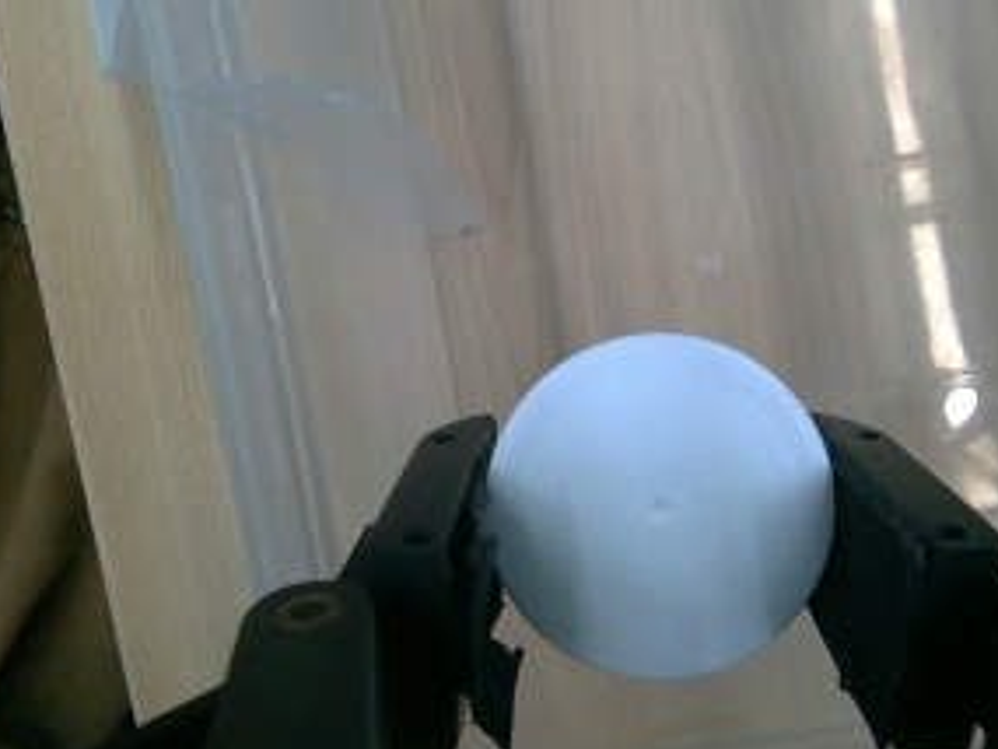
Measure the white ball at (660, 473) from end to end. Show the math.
Actual size ~ 3.9 cm
Edges: (660, 334), (660, 677)
Apparent size = 677 - 334 = 343 px
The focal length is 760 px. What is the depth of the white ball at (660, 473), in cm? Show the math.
Distance = focal length * actual size / apparent size = 760 * 3.9 / 343 = 8.6 cm
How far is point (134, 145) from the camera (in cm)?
19.0
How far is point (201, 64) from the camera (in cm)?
18.8
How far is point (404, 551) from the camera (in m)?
0.07
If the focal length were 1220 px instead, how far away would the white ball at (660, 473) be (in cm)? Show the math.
Distance = focal length * actual size / apparent size = 1220 * 3.9 / 343 = 13.9 cm
